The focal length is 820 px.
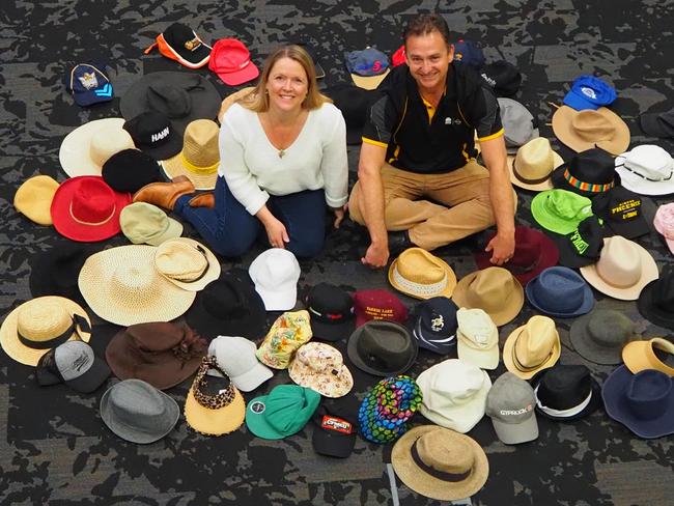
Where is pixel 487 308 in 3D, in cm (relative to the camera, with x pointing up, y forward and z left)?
(-22, 330, -61)

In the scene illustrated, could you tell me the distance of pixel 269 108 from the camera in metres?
3.15

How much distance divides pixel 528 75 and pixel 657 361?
6.15 feet

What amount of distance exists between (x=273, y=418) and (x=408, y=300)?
2.65 feet

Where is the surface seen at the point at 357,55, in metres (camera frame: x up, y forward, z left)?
(1.05, 4.32, -0.11)

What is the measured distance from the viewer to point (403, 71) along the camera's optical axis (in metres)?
3.26

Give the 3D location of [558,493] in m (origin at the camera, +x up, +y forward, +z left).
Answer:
(-0.86, 2.91, -0.79)

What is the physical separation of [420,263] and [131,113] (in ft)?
5.46

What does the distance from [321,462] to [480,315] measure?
85 centimetres

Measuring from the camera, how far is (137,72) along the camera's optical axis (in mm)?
4258

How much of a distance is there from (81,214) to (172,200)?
0.39m

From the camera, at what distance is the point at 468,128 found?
3.36 m

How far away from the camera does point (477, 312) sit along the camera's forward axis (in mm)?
3246

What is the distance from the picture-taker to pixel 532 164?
3.74 m

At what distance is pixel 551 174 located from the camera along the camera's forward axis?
385cm

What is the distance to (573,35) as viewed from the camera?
15.1 feet

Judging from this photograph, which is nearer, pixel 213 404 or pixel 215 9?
pixel 213 404

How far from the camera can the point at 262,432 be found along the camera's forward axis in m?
2.99

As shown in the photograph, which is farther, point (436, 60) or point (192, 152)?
point (192, 152)

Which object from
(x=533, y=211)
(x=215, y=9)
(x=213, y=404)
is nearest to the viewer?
(x=213, y=404)

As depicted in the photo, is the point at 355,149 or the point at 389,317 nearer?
the point at 389,317

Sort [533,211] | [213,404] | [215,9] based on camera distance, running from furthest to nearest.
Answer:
1. [215,9]
2. [533,211]
3. [213,404]

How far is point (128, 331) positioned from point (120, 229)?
24.0 inches
